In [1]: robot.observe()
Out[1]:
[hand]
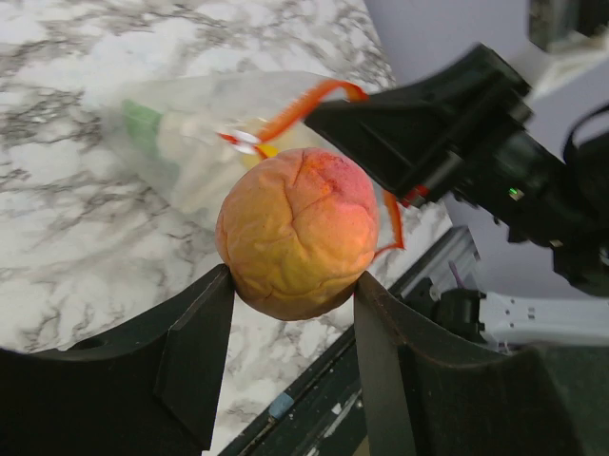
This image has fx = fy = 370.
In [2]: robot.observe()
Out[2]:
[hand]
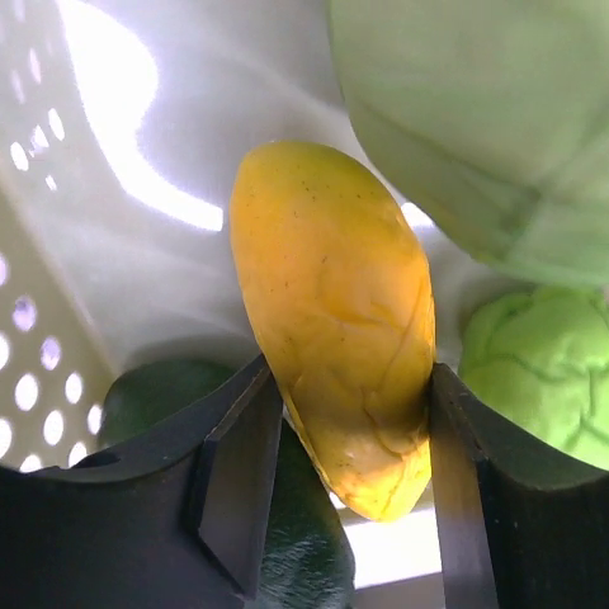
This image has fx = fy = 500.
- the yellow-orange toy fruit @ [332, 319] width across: 4.3 cm.
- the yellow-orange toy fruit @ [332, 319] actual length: 10.5 cm.
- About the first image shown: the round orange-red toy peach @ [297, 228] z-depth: 12.4 cm.
